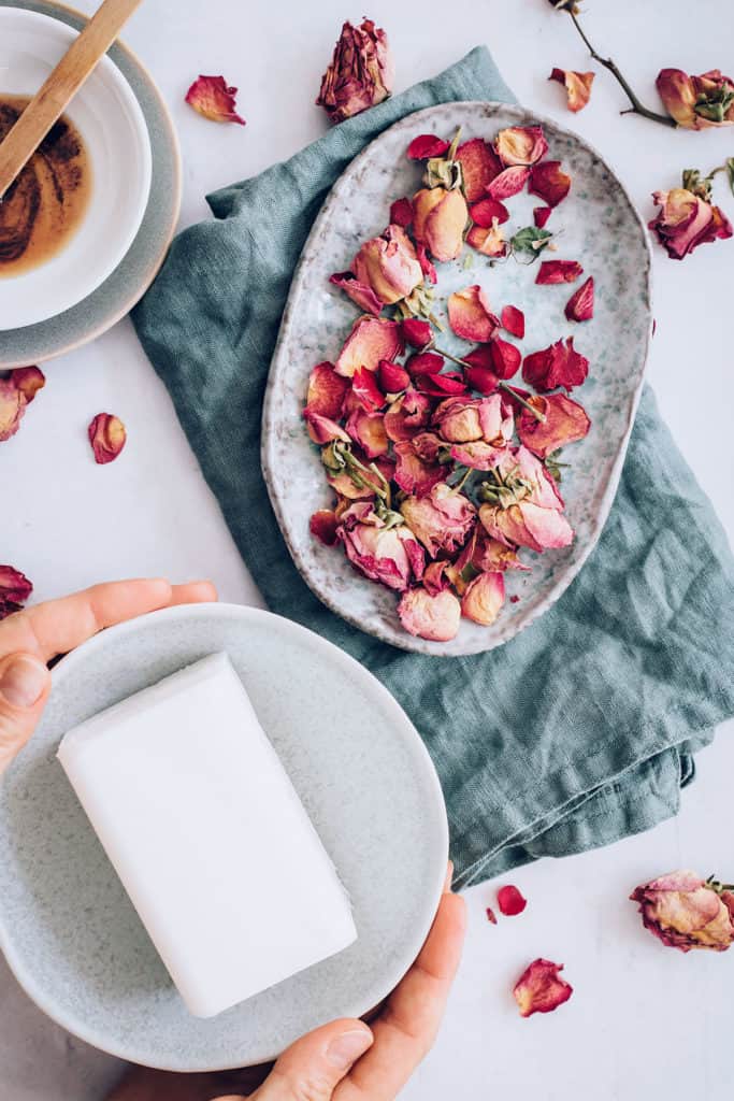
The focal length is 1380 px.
Is the dried rose bud at <357, 72> nearer than 940 mm to the camera or not?
Yes.
Is the white bar of soap at <207, 835> nearer than 900 mm to the camera or not?
Yes.
Is the dried rose stem at <622, 82> nearer than 300 mm to the camera or not?
No.
Is the speckled glazed platter at <602, 340> nearer than 1400 mm to the camera or not?
Yes.
